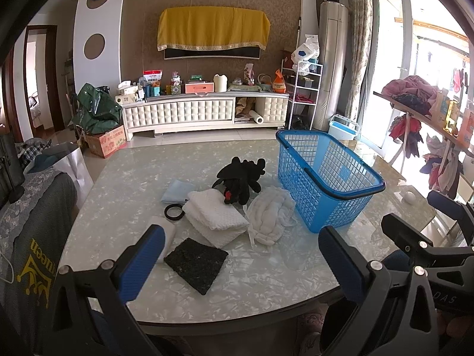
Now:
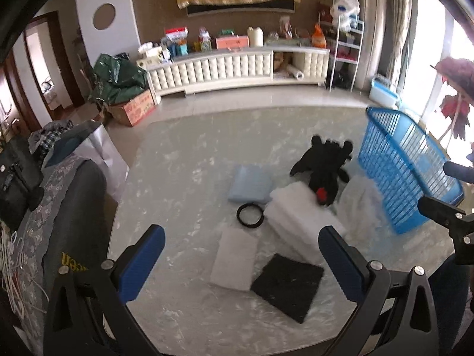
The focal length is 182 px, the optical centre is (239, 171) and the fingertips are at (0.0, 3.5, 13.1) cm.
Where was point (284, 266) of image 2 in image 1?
[192, 247]
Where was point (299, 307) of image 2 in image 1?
[201, 280]
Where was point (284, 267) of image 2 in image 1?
[192, 247]
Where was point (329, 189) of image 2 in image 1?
[236, 192]
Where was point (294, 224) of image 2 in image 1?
[202, 216]
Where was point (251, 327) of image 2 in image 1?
[163, 294]
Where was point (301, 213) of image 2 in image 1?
[208, 208]
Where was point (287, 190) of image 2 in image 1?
[201, 193]
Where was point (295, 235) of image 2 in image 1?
[204, 224]
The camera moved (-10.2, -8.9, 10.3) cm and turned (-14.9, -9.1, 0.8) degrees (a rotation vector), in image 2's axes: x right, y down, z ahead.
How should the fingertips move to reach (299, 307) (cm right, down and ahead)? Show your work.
Match in image 1: (201, 280)
Lens distortion: too large to triangulate
Depth by eye ≈ 19.9 cm
Right of the camera ≈ 8.8 cm
Down from the camera ≈ 19.8 cm
From the fingertips = (right, down, depth) - fingertips = (8.8, 19.8, 19.9) - (0.0, 3.5, 13.1) = (8.8, 16.3, 6.8) cm
Between the fingers? no
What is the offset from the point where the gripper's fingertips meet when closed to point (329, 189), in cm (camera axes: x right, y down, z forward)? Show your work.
Match in image 1: (236, 192)
Lens distortion: too large to triangulate
Depth by eye ≈ 30.2 cm
Right of the camera ≈ 16.6 cm
Down from the camera ≈ 3.3 cm
From the fingertips = (right, down, depth) - fingertips = (16.6, 3.3, 30.2) - (0.0, 3.5, 13.1) = (16.6, -0.2, 17.1) cm
Between the fingers? no
